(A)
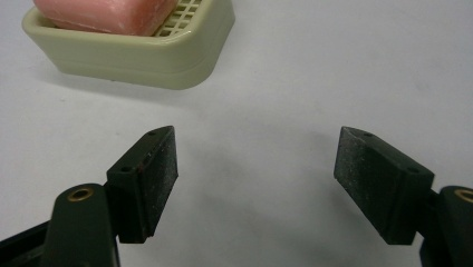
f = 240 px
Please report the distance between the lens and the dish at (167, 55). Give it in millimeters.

Around 128 mm.

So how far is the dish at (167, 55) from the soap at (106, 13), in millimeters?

Around 41 mm, point to point.

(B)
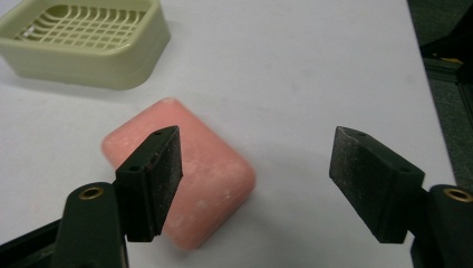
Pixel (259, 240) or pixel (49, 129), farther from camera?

Pixel (49, 129) is the more distant one.

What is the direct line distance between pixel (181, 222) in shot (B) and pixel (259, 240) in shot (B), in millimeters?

My estimate is 43 mm.

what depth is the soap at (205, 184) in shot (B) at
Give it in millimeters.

132 mm or so.

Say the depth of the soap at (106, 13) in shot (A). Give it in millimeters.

It's 130 mm away.

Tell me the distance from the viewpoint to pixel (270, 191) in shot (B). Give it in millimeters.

About 145 mm from the camera.

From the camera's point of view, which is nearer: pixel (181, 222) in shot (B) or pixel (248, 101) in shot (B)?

That would be pixel (181, 222) in shot (B).

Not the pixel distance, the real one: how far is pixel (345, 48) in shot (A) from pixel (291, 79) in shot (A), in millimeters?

approx 42 mm

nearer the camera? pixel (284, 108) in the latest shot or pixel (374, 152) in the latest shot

The closer one is pixel (374, 152) in the latest shot.

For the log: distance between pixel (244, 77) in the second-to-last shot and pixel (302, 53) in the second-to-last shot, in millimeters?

About 40 mm, straight-line.

